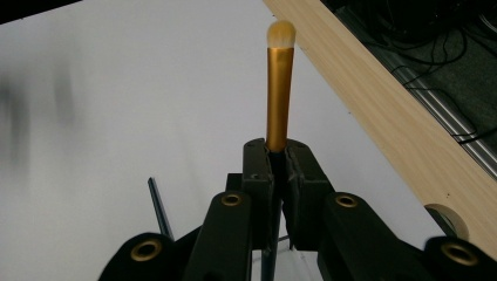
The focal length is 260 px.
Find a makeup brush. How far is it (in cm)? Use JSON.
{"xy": [281, 29], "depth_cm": 7.9}
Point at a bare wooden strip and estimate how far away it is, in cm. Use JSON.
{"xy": [449, 183], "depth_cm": 29.2}
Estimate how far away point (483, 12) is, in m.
1.467
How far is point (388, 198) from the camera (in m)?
0.261
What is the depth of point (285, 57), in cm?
8.2
